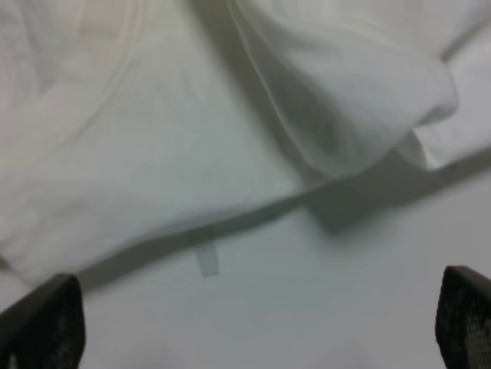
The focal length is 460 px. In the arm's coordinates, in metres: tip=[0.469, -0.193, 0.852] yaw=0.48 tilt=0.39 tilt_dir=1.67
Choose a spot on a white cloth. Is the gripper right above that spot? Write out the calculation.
White cloth: pixel (135, 138)
Where the gripper would land: (223, 247)
Gap right in the image ≈ -0.038 m
Gap up in the image ≈ 0.050 m
Image right, in the arm's axes = (cos(yaw), sin(yaw)) = (cos(0.48), sin(0.48)) = (0.887, 0.462)
Image up, in the arm's axes = (-sin(yaw), cos(yaw)) = (-0.462, 0.887)
Move = gap right × image right + gap up × image up = -0.038 × (0.887, 0.462) + 0.050 × (-0.462, 0.887) = (-0.057, 0.027) m
Target = tip + move = (0.469, -0.193) + (-0.057, 0.027) = (0.412, -0.166) m
Distance to move = √((-0.057)² + 0.027²) = 0.063 m
Lined up (within 0.02 m)? 0.063 ≥ 0.02, so no
